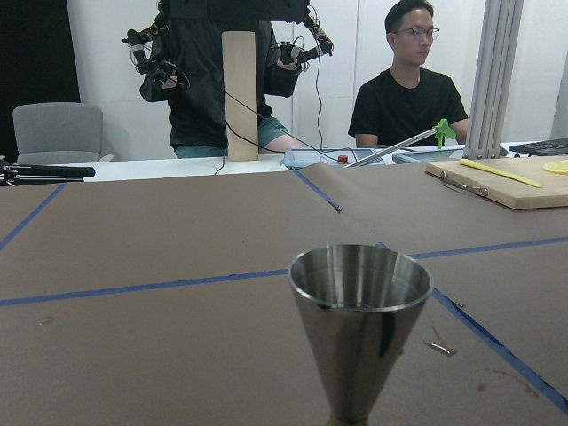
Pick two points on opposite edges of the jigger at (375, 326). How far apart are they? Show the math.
Physical size: about 3.8 cm
Edge pixels: (311, 345), (418, 315)
Size in pixels = sqrt((418 - 311)^2 + (345 - 315)^2) = 111 px
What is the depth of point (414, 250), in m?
0.441
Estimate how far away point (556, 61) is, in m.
2.349
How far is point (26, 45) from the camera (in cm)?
207.1
